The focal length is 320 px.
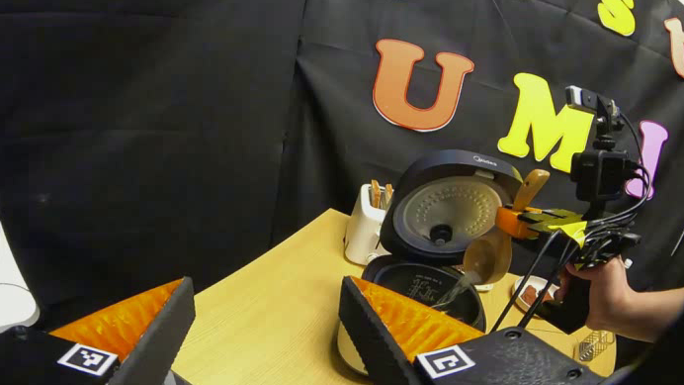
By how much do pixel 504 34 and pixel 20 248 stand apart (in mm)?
1552

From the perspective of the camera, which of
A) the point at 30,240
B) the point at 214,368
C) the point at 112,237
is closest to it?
the point at 214,368

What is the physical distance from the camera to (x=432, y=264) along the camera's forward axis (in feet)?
1.857

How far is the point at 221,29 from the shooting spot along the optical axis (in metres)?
0.691

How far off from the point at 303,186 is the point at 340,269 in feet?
1.597

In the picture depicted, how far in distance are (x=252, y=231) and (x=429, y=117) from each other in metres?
0.763

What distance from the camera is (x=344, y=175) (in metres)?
1.064

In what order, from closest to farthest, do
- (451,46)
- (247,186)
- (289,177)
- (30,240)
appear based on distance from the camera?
(30,240) → (451,46) → (247,186) → (289,177)

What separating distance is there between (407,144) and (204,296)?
2.500 feet

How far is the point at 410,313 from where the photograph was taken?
11.9cm

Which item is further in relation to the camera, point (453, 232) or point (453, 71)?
point (453, 71)

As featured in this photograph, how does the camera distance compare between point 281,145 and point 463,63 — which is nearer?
point 463,63

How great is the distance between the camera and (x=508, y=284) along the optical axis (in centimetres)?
77.7

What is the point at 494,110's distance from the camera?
0.877 metres

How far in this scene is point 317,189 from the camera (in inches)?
44.24

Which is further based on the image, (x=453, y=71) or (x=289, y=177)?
(x=289, y=177)

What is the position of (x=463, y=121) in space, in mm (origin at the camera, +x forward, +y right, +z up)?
(917, 388, 235)

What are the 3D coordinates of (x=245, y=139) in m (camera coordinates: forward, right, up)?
(0.928, -0.297, 0.186)

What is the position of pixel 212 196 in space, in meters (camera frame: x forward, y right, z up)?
(0.919, -0.399, -0.021)

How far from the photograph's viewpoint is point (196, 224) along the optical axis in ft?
2.992

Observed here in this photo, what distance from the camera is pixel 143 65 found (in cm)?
57.1

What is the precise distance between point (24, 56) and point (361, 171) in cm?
101.2

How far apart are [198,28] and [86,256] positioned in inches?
30.51
